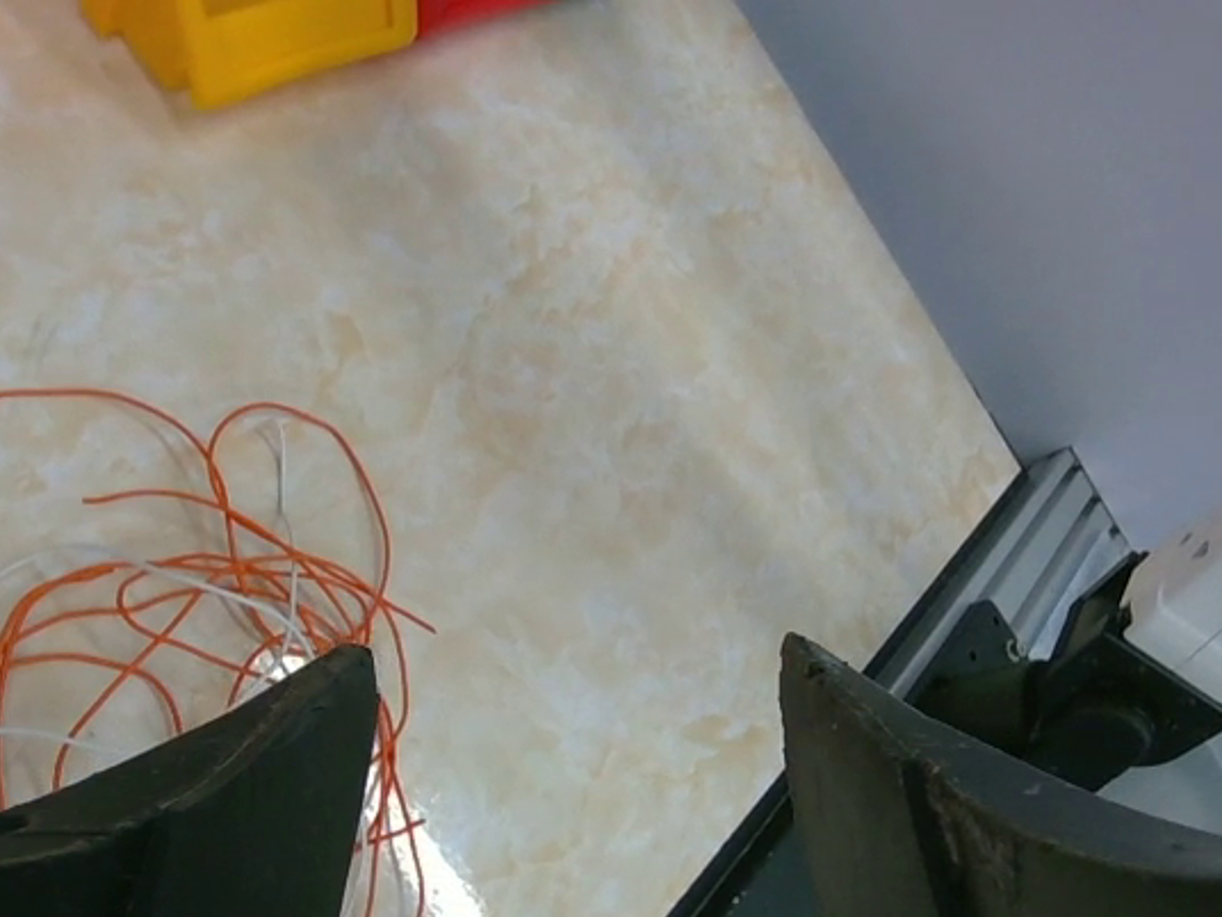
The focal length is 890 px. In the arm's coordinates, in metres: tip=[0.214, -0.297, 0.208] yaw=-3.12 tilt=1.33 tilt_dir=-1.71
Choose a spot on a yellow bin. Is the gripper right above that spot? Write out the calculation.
Yellow bin: pixel (229, 51)
Going straight down, the gripper lands at: (266, 797)
Error right in the image ≈ -0.063 m
Error up in the image ≈ 0.261 m
Image right, in the arm's axes = (cos(yaw), sin(yaw)) = (cos(-3.12), sin(-3.12)) = (-1.000, -0.022)
Image up, in the arm's axes = (-sin(yaw), cos(yaw)) = (0.022, -1.000)
Move = error right × image right + error up × image up = -0.063 × (-1.000, -0.022) + 0.261 × (0.022, -1.000) = (0.069, -0.260) m
New position = tip + move = (0.214, -0.297) + (0.069, -0.260) = (0.283, -0.557) m
Distance to move = √(0.069² + (-0.260)²) = 0.269 m
Lined up (within 0.02 m)? 0.269 ≥ 0.02, so no
